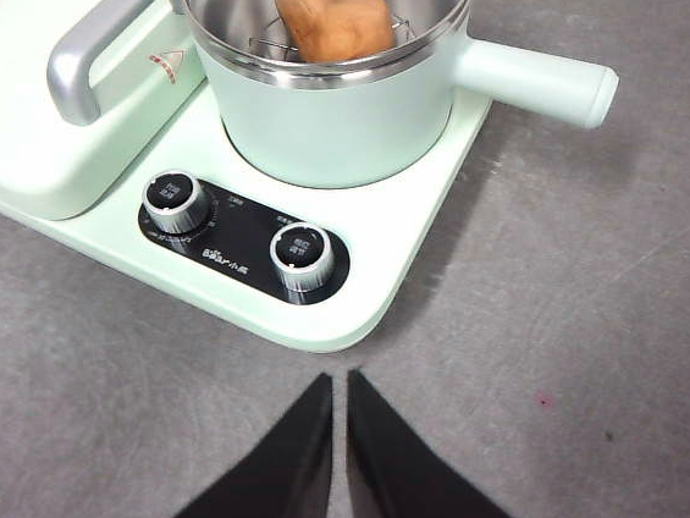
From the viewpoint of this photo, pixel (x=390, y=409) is 0.102 m away.
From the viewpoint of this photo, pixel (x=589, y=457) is 0.303 m away.
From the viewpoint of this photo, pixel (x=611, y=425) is 0.311 m away.
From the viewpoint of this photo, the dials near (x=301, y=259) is 0.289 m away.
